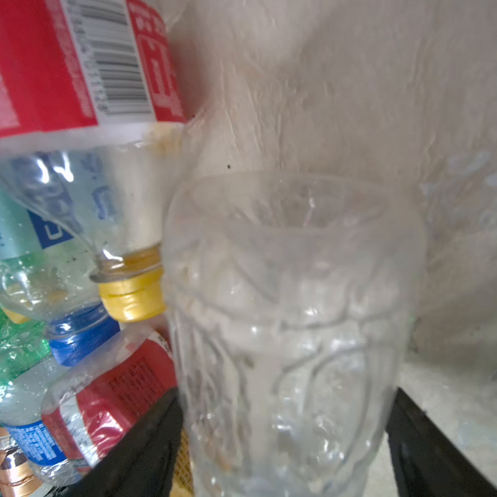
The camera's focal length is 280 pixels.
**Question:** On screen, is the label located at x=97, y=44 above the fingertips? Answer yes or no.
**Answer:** Yes.

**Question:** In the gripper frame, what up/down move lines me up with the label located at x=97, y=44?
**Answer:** You'd move 9.8 cm up.

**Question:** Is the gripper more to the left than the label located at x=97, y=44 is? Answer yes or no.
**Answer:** No

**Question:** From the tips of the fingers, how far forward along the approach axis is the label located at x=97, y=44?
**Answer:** Around 2.4 cm forward.

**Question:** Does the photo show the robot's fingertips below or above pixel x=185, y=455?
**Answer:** The robot's fingertips appear above pixel x=185, y=455 in the photo.

